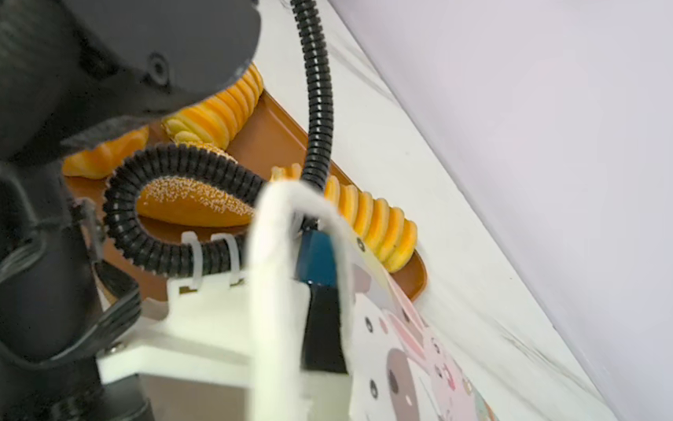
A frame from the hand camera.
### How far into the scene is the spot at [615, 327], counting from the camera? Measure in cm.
56.0

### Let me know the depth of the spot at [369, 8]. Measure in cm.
77.3

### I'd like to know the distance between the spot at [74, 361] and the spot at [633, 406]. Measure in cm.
56.7

